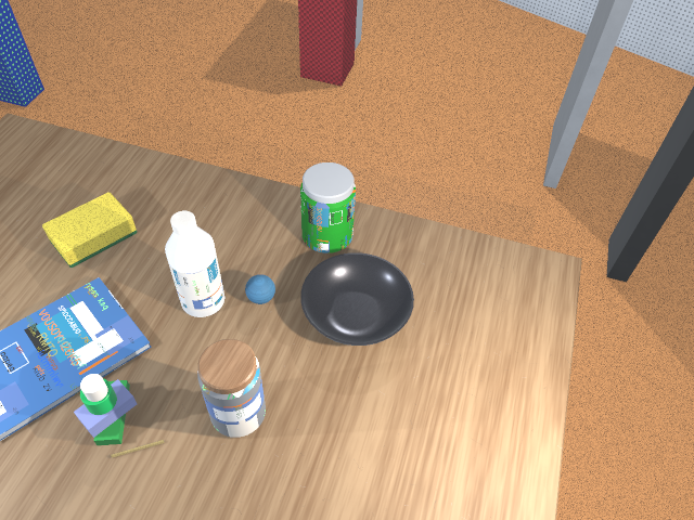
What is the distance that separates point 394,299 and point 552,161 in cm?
138.0

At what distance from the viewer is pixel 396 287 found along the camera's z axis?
895mm

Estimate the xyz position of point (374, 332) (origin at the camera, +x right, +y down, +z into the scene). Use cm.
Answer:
(3.9, 10.1, 86.2)

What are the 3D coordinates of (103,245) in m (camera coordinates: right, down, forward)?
(-0.371, -0.022, 0.937)

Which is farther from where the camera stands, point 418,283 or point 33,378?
point 418,283

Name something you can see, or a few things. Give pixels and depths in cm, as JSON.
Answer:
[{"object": "sponge", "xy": [90, 229], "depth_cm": 92.2}, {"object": "bottle", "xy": [194, 267], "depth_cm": 78.8}, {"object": "block", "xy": [112, 415], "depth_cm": 74.4}, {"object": "ball", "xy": [260, 289], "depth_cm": 86.2}]

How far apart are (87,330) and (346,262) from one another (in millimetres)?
373

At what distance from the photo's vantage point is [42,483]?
0.720m

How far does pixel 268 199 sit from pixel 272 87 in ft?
5.118

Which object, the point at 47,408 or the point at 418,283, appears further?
the point at 418,283

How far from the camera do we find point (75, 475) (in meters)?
0.728

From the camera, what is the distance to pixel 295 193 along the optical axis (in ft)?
3.408

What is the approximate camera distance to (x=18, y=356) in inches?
31.93

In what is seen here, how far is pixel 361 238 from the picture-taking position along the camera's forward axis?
0.979 m

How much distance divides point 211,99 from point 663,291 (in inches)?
68.45

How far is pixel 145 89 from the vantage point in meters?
2.423

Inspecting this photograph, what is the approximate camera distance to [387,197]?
6.847ft

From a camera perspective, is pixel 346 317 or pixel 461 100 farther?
pixel 461 100
